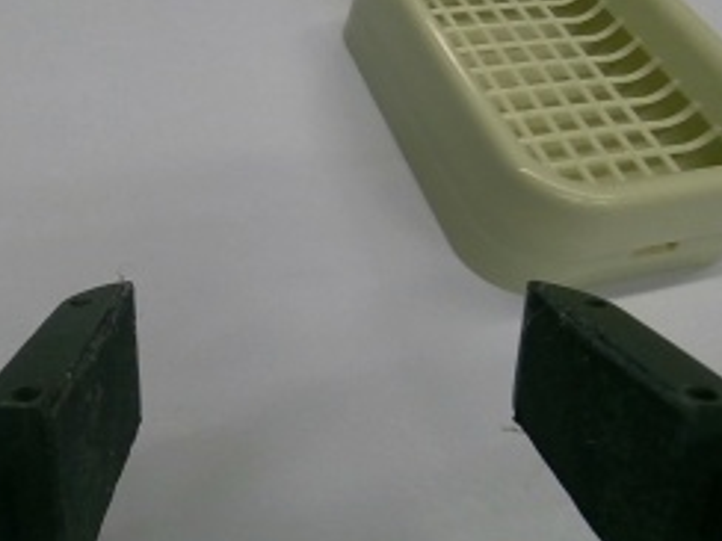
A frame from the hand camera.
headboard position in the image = Can't see any headboard.
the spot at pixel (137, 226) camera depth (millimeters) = 156
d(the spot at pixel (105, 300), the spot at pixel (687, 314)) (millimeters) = 148
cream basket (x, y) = (581, 99)
